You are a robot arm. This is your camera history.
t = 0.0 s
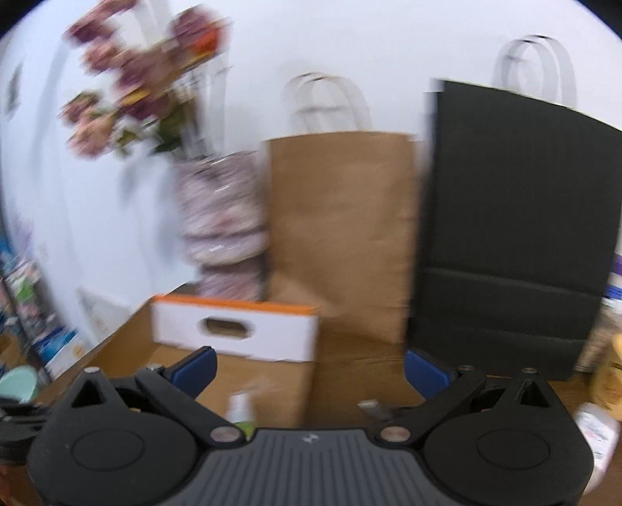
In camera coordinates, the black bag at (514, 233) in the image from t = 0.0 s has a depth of 0.246 metres.
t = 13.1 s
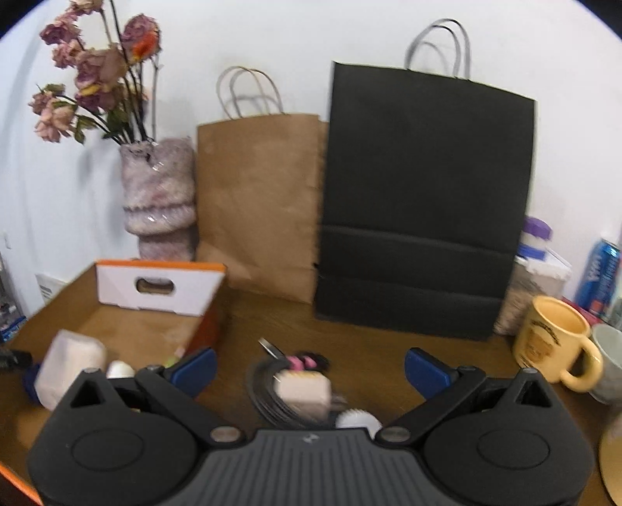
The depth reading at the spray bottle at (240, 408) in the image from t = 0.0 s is 0.251 metres.
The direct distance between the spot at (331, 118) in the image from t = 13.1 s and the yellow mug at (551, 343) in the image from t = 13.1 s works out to 0.373 metres.
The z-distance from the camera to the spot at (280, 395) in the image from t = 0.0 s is 0.298 metres.
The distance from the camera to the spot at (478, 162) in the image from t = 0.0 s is 0.236 metres.
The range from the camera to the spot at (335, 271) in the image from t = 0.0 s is 0.380 metres.
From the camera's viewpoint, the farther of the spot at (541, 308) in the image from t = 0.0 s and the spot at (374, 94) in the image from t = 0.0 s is the spot at (374, 94) in the image from t = 0.0 s.
